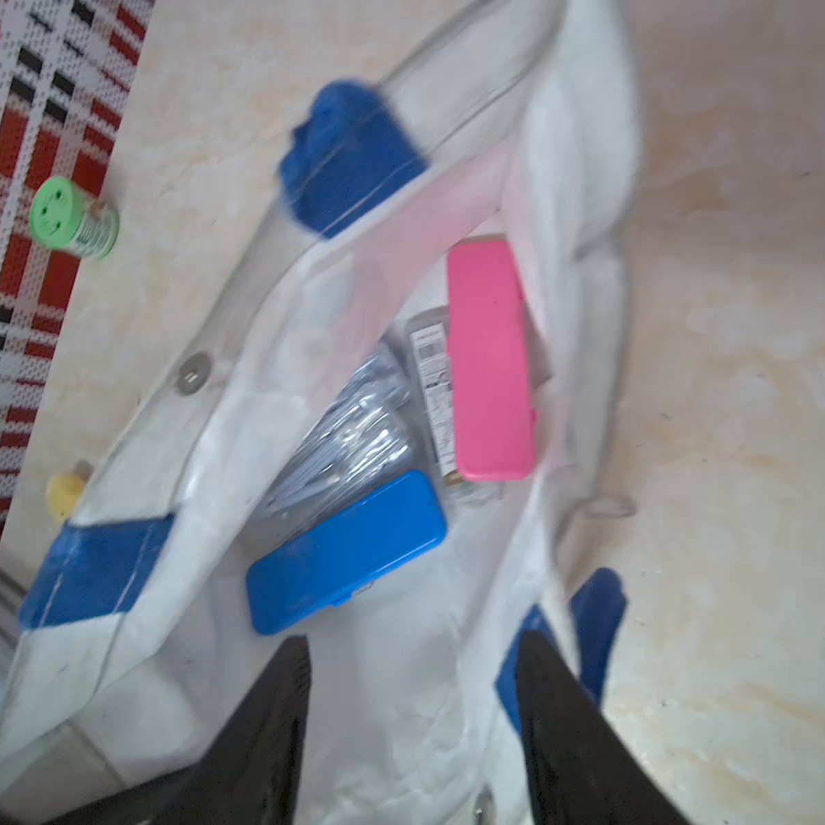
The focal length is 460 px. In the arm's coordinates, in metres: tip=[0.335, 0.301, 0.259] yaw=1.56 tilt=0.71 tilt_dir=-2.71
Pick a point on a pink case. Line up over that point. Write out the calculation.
Pink case: at (489, 348)
Where the gripper would land: (523, 545)
Error right in the image ≈ -0.013 m
Error up in the image ≈ 0.122 m
Image right, in the arm's axes = (cos(yaw), sin(yaw)) = (cos(1.56), sin(1.56)) = (0.011, 1.000)
Image up, in the arm's axes = (-sin(yaw), cos(yaw)) = (-1.000, 0.011)
Move = error right · image right + error up · image up = -0.013 · (0.011, 1.000) + 0.122 · (-1.000, 0.011) = (-0.122, -0.012) m
New position = tip + move = (0.335, 0.301) + (-0.122, -0.012) = (0.213, 0.289) m
Distance to move = √((-0.122)² + (-0.012)²) = 0.123 m
Lined up before moving (within 0.02 m)? 0.123 ≥ 0.02, so no
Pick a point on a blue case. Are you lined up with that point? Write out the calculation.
Blue case: at (388, 528)
Where the gripper would land: (523, 545)
Error right in the image ≈ -0.081 m
Error up in the image ≈ 0.012 m
Image right, in the arm's axes = (cos(yaw), sin(yaw)) = (cos(1.56), sin(1.56)) = (0.011, 1.000)
Image up, in the arm's axes = (-sin(yaw), cos(yaw)) = (-1.000, 0.011)
Move = error right · image right + error up · image up = -0.081 · (0.011, 1.000) + 0.012 · (-1.000, 0.011) = (-0.013, -0.081) m
New position = tip + move = (0.335, 0.301) + (-0.013, -0.081) = (0.322, 0.220) m
Distance to move = √((-0.013)² + (-0.081)²) = 0.082 m
Lined up (within 0.02 m)? 0.082 ≥ 0.02, so no
